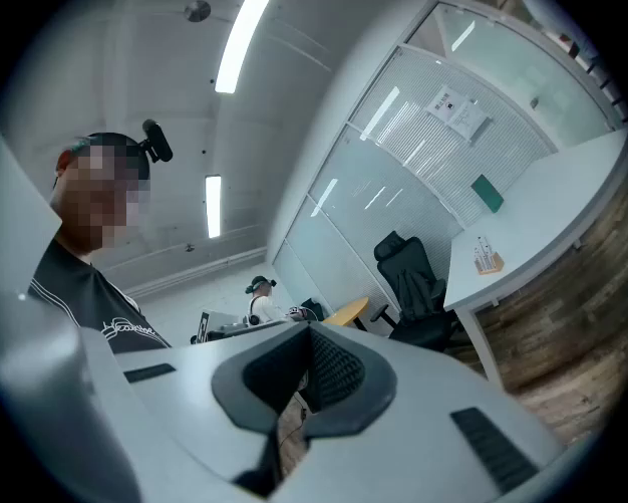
the point at 221,204 depth (from camera) - 2.98 m
direct distance the point at 416,189–the point at 297,158 - 1.82 m
the point at 452,268 camera depth - 0.64 m
distance from camera to the point at 416,189 - 1.21 m
greater camera distance (the point at 403,221, the point at 297,158) - the point at 297,158
the point at 330,306 or the point at 359,300 in front - the point at 359,300
Distance (the point at 330,306, the point at 221,204) - 3.14 m
estimated 3D distance, the point at 359,300 to the point at 403,221 - 1.13 m
